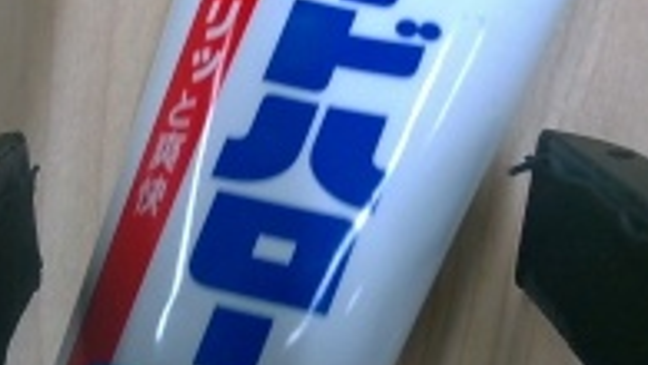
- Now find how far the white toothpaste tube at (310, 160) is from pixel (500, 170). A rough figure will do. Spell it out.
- Four centimetres
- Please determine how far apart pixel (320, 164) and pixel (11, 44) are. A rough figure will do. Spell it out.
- Six centimetres
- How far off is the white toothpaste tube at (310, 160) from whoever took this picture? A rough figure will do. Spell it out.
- Nine centimetres
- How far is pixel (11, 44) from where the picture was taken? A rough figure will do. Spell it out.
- Eleven centimetres
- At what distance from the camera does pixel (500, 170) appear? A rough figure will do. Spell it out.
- Twelve centimetres
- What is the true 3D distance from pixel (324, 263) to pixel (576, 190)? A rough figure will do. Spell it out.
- Three centimetres
